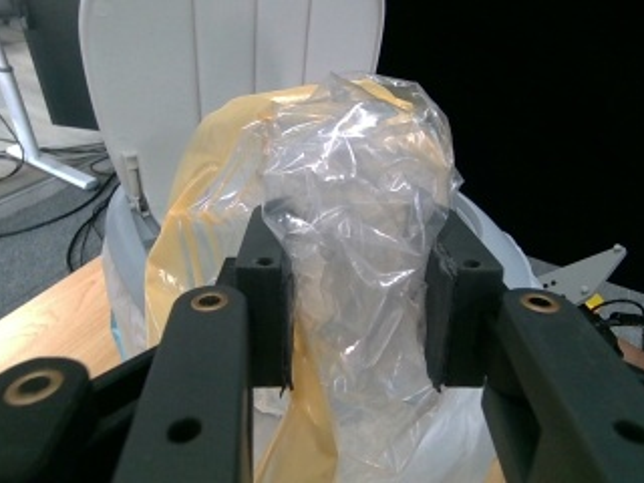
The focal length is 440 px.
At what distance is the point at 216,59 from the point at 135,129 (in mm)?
52

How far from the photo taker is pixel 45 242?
4.803 ft

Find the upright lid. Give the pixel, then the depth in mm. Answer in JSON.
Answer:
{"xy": [228, 59], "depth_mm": 218}

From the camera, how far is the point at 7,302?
1251 mm

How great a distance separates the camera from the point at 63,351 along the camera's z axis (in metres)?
0.44

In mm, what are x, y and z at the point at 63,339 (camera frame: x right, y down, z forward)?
(-269, 101, 451)

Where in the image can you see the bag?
(355,162)

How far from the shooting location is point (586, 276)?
381mm

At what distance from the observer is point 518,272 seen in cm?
21.7

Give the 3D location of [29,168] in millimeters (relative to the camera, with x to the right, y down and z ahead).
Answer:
(-1202, -302, 1781)

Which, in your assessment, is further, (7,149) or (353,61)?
(7,149)

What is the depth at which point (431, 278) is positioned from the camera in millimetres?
93

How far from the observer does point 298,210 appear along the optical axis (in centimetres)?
9.8

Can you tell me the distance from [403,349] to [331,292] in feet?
0.07

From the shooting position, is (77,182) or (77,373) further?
(77,182)

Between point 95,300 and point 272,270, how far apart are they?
48.4 centimetres

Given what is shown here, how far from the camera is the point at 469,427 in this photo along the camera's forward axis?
17.8 cm

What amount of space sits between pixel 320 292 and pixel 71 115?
83.53 inches

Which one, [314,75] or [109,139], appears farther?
[314,75]
